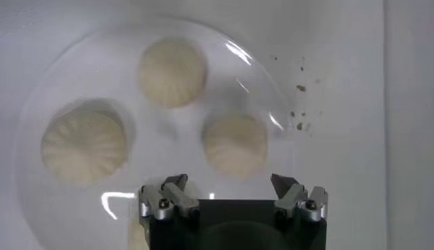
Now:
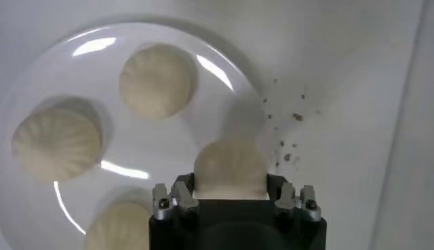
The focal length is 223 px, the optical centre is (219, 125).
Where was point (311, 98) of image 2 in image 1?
[310, 69]
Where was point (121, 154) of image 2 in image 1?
[147, 147]
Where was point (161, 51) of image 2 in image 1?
[171, 43]
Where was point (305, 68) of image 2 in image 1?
[299, 43]
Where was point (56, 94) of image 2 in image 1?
[75, 98]
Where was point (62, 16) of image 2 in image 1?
[68, 23]
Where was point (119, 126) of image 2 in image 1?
[141, 120]
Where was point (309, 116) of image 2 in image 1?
[310, 86]
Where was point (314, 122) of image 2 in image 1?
[317, 90]
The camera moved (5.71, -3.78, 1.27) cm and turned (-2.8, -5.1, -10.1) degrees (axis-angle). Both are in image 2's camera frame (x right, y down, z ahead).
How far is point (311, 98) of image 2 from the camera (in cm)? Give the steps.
Match in image 1: (310, 69)
Lens distortion: small
Corrected for the turn = (310, 69) rotated by (2.8, 5.1, 10.1) degrees = (345, 74)
Shift in x = 345 - 311 = 34 px
Pixels from centre = 345 - 219 = 126 px
Depth = (focal length * move right - pixels from centre * move ahead) / shift = (223 * 5.71 - 126 * 1.27) / 34 = (1273.33 - 160.02) / 34 = 1113.31 / 34 = 32.7 cm
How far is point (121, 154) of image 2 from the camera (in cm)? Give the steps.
Match in image 1: (147, 147)
Lens distortion: small
Corrected for the turn = (147, 147) rotated by (2.8, 5.1, 10.1) degrees = (167, 125)
Shift in x = 167 - 121 = 46 px
Pixels from centre = 167 - 219 = -52 px
Depth = (focal length * move right - pixels from centre * move ahead) / shift = (223 * 5.71 - (-52) * 1.27) / 46 = (1273.33 - (-66.04)) / 46 = 1339.37 / 46 = 29.1 cm
